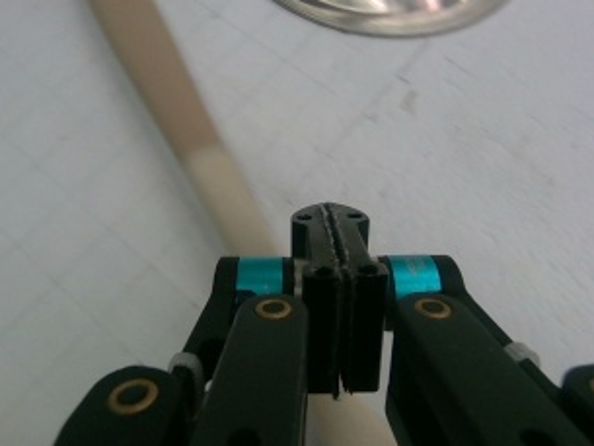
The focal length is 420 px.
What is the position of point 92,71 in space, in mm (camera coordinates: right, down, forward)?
(-81, -60, 164)

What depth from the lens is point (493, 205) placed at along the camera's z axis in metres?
0.155

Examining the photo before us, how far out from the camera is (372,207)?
5.97 inches

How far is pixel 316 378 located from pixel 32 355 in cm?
10.0

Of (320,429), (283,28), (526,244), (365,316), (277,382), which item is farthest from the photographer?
(283,28)

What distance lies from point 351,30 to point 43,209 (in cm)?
13.9

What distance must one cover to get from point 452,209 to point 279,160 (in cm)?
6.5

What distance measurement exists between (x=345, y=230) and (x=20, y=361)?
0.360ft

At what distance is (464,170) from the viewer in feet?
0.523

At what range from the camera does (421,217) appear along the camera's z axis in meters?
0.152

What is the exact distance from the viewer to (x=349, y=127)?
0.163 m

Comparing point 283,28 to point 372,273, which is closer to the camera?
point 372,273

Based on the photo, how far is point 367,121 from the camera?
0.538 ft

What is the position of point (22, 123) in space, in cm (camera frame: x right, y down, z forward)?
(-10.3, -3.7, 15.4)

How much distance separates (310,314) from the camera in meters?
0.076

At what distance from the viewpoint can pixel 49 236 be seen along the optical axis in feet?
0.460

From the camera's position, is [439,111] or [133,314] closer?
[133,314]

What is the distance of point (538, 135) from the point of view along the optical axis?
6.58 inches

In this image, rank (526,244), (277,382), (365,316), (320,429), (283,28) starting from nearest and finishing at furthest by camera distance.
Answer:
(277,382) < (365,316) < (320,429) < (526,244) < (283,28)

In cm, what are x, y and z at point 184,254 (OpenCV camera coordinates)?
(-3.8, 1.0, 14.1)

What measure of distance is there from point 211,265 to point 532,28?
17.1 cm
